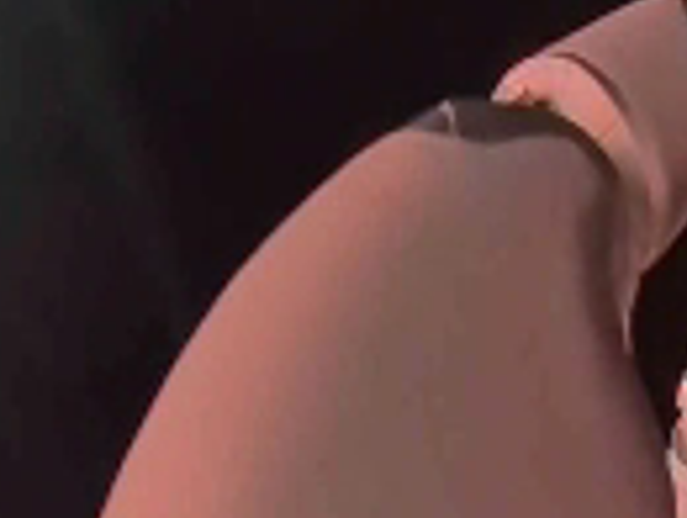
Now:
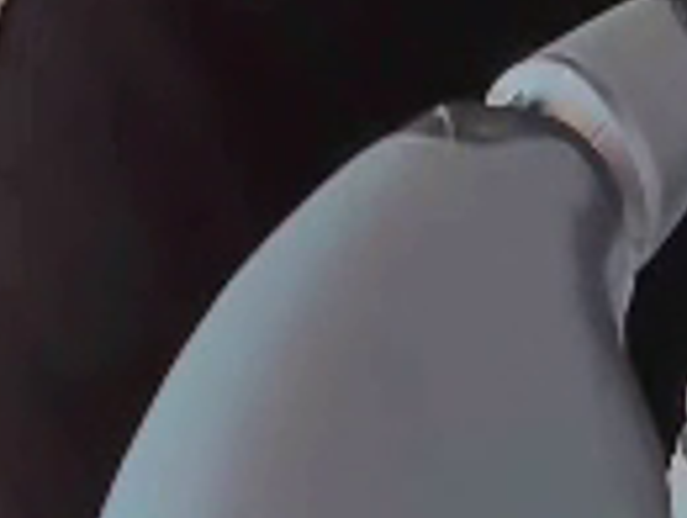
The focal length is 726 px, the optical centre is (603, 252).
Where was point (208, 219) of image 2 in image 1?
[136, 282]
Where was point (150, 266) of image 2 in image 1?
[72, 314]
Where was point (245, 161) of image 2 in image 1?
[180, 233]
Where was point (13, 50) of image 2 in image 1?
out of view
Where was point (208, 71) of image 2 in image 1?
[153, 134]
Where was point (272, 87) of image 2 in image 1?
[214, 166]
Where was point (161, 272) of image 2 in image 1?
[82, 322]
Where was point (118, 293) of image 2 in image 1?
[37, 333]
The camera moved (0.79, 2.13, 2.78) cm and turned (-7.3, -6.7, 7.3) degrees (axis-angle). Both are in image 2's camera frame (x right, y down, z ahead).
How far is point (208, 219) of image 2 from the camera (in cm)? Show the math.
Same point in image 1: (136, 282)
Lens distortion: too large to triangulate
Estimated depth: about 70.8 cm
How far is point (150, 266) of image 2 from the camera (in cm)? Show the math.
Same point in image 1: (72, 314)
Lens distortion: too large to triangulate
Estimated depth: about 73.7 cm
